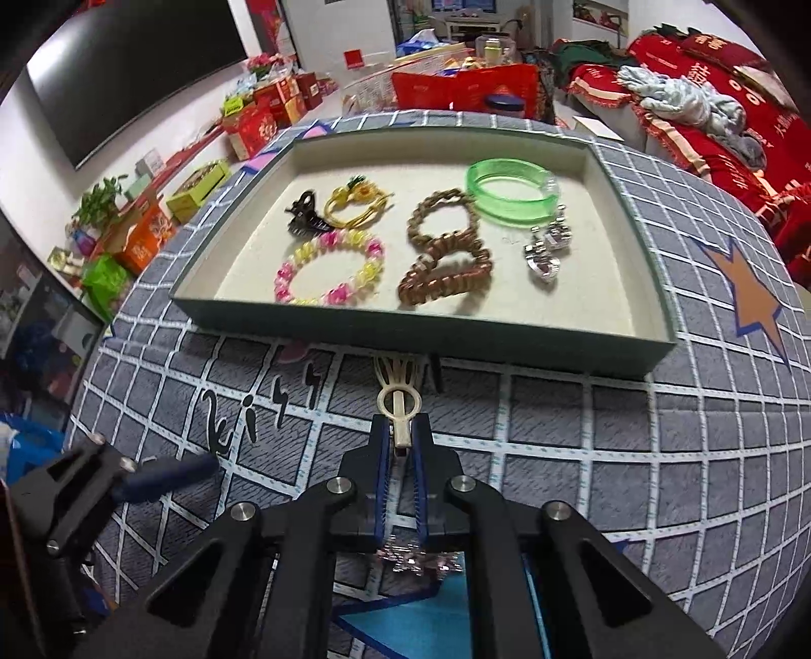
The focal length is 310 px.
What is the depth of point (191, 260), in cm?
17.8
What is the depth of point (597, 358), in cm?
12.4
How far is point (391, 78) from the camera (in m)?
0.53
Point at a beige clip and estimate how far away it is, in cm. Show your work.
Position in the image: (395, 374)
Edge pixels: (377, 404), (421, 401)
Span in the image = sqrt((421 - 377)**2 + (404 - 401)**2) = 44 px
Actual span ~ 2.0 cm
Distance = focal length * actual span / span in the image = 310 * 2.0 / 44 = 14.1 cm
